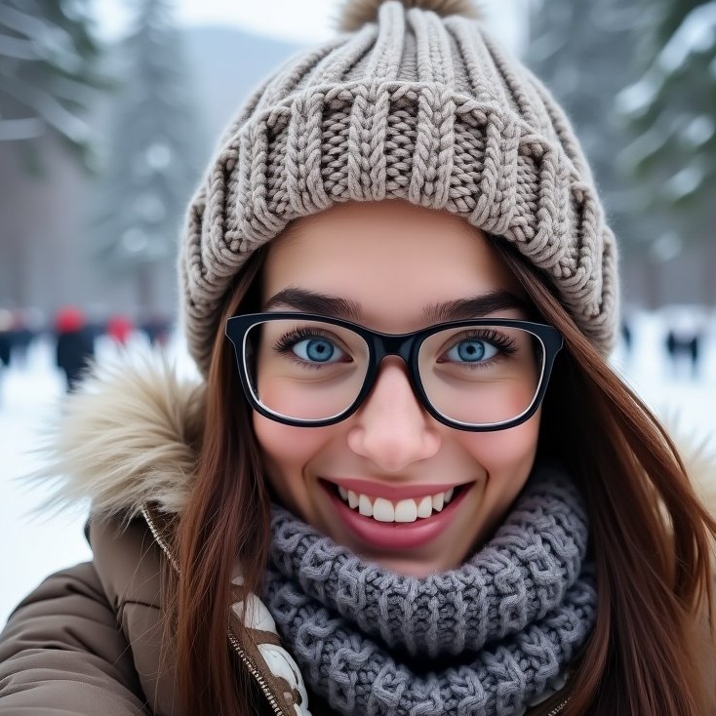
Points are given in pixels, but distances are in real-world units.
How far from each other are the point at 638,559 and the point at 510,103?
1.13 metres

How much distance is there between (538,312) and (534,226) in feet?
0.68

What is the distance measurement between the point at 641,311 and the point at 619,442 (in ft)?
105

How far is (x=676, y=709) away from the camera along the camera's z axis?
1.27 meters

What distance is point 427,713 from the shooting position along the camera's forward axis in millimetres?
1218

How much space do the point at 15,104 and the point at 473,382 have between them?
1669 centimetres

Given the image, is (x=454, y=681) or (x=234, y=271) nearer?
(x=454, y=681)

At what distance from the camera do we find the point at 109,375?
5.99ft

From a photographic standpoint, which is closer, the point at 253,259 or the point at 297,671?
the point at 297,671

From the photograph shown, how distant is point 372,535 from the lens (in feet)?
4.75

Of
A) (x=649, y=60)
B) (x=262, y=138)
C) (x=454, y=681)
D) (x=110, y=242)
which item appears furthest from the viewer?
(x=110, y=242)

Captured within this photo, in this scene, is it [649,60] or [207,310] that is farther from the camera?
[649,60]

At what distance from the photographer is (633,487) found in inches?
60.7

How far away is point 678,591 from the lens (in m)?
1.52

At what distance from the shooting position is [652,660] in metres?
1.33

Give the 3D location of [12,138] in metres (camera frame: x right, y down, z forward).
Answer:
(-7.71, -4.91, 14.76)

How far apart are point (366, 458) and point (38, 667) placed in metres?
0.74

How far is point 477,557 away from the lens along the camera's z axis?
1372 millimetres

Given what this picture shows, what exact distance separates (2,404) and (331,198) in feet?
38.4

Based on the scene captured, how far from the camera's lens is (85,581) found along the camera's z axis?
1503mm

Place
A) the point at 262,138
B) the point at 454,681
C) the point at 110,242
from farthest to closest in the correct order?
the point at 110,242, the point at 262,138, the point at 454,681

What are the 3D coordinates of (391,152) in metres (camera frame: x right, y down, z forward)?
(0.07, -0.44, 1.39)

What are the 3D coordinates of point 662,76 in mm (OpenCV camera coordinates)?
(6895, -6351, 14396)
